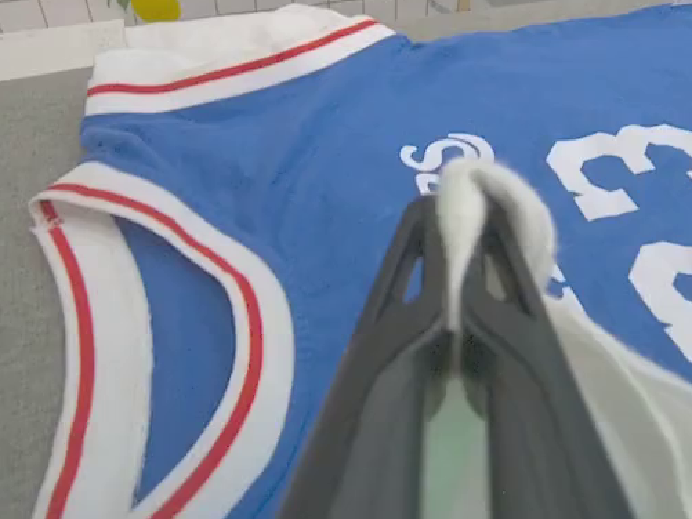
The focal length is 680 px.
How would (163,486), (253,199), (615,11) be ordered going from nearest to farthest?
(163,486)
(253,199)
(615,11)

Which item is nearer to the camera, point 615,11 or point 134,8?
point 615,11

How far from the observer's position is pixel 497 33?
363 mm

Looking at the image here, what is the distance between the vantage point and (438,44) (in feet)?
1.128

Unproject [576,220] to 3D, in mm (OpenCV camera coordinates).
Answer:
(92, -16, 267)

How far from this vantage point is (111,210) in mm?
262

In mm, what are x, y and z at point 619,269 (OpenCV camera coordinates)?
(103, 4, 250)

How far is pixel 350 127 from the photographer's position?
0.995ft

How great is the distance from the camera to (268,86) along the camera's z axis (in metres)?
0.317

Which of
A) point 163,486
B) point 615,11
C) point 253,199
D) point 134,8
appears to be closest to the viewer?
point 163,486

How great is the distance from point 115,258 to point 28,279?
30mm

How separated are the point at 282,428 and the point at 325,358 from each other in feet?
0.087

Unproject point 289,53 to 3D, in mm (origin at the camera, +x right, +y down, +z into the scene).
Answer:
(-28, -102, 330)

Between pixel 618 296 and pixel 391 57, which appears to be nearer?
pixel 618 296

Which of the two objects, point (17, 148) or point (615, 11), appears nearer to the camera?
point (17, 148)

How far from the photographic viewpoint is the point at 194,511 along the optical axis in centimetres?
19.5

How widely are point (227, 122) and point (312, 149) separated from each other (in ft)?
0.142

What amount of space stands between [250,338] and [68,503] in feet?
0.216

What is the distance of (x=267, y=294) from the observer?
242 millimetres

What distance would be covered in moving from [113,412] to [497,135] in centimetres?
18.9

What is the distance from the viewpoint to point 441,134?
11.87 inches

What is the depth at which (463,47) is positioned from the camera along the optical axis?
0.348 m

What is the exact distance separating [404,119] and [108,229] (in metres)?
0.132
